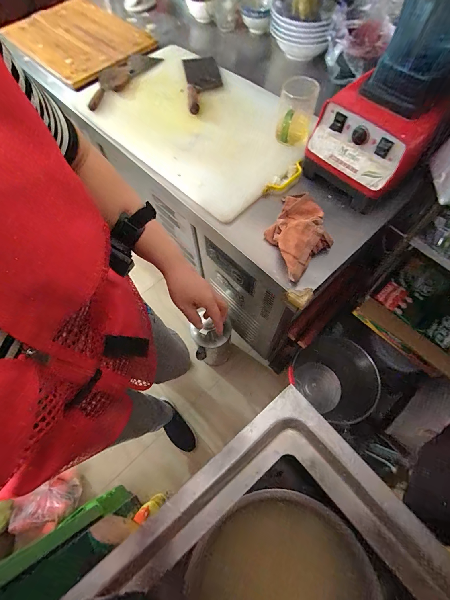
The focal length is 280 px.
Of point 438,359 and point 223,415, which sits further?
point 223,415

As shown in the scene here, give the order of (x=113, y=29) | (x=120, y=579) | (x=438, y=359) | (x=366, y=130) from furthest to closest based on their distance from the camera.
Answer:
(x=113, y=29) → (x=438, y=359) → (x=366, y=130) → (x=120, y=579)

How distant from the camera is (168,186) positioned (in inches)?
26.84

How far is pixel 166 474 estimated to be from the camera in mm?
1054

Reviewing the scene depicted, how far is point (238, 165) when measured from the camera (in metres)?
0.700

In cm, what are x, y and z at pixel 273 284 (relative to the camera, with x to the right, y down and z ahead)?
(10.1, -3.1, 57.7)

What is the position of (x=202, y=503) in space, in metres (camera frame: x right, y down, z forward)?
(-0.034, 0.310, 0.407)

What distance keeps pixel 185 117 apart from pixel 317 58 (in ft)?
1.403

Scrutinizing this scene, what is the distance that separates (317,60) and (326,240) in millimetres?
611

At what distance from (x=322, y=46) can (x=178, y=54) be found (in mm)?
412

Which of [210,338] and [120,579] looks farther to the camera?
[210,338]

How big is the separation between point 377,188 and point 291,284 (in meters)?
0.255

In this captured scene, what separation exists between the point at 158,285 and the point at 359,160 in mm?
907

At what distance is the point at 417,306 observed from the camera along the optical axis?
2.662 ft

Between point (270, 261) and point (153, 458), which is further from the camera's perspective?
point (153, 458)

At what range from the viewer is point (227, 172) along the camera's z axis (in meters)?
0.694

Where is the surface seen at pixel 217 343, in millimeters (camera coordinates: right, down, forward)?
(-25, 160, 988)

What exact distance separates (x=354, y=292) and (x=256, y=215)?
492 millimetres

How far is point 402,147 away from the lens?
503 mm

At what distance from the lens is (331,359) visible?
108.3cm

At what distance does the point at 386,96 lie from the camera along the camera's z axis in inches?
22.45

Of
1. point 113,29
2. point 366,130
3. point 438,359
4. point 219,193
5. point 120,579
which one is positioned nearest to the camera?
point 120,579

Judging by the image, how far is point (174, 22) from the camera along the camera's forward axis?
43.24 inches
